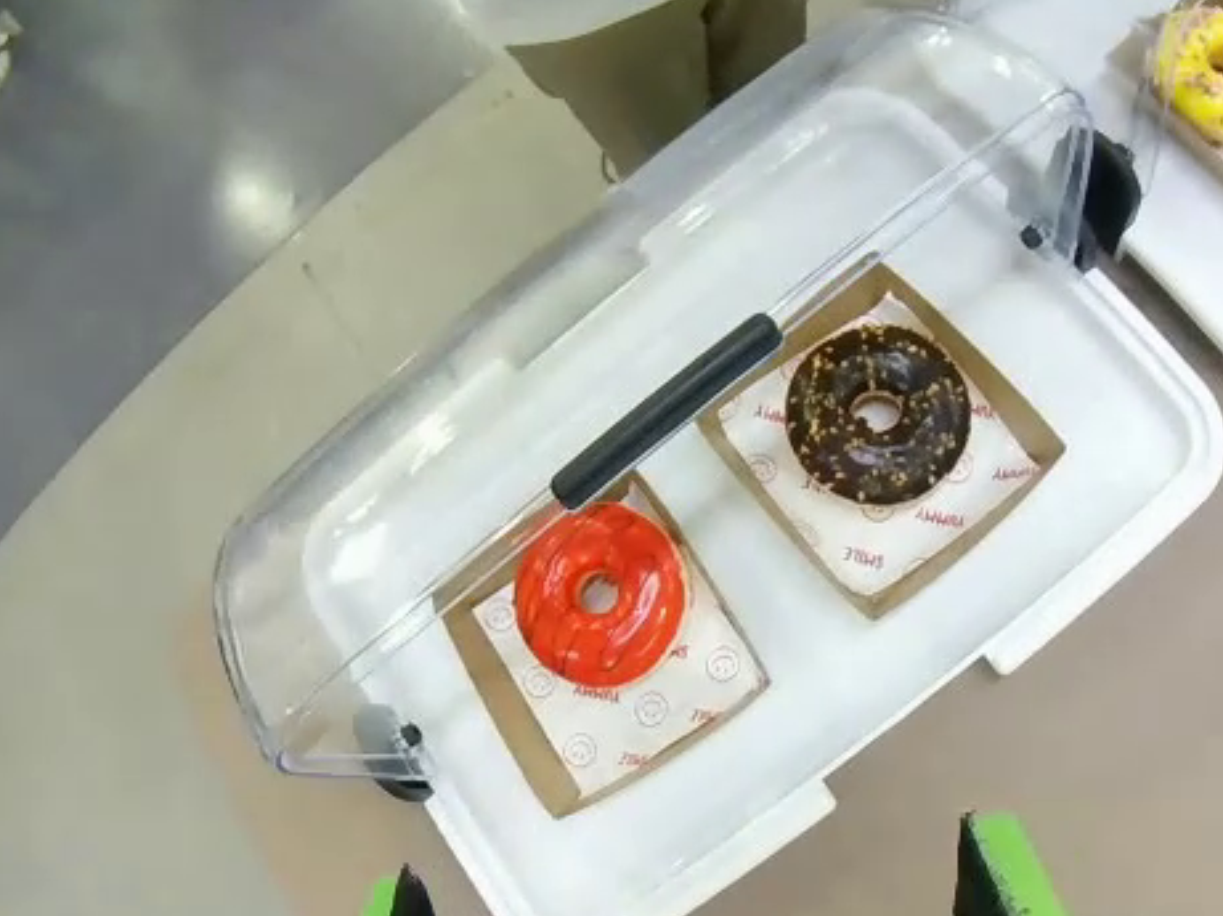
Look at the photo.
### Tapping the chocolate donut at (868, 365) on its right edge sends it which way, toward the centre or away from the centre of the image?
toward the centre

### Measuring sideways from the paper box at (882, 553), which edge of the frame, right or left, could a ruler reach in the shortest distance?
right

